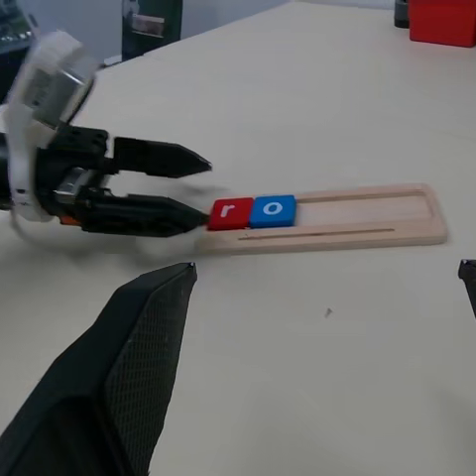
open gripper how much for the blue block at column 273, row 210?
approx. 3.2cm

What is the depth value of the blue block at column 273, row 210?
approx. 27.3cm

